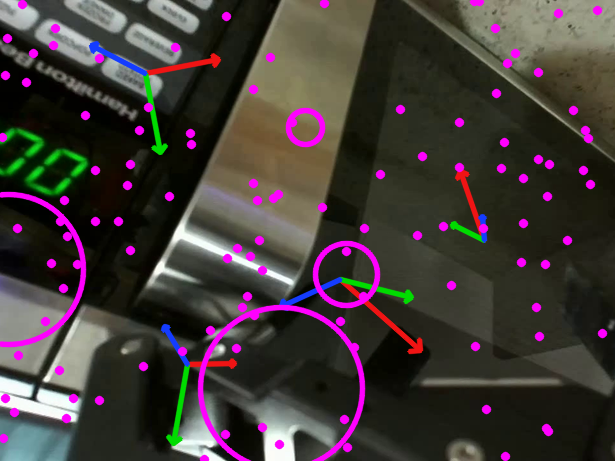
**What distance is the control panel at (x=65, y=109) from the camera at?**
5.7 inches

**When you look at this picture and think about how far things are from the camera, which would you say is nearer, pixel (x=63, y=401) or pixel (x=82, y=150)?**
pixel (x=63, y=401)

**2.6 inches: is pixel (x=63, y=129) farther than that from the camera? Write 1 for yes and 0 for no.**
1

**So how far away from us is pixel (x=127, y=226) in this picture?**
5.5 inches

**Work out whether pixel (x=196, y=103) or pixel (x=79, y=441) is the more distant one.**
pixel (x=196, y=103)

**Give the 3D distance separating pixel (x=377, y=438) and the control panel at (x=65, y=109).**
5.0 inches

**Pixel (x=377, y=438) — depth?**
3.0 inches

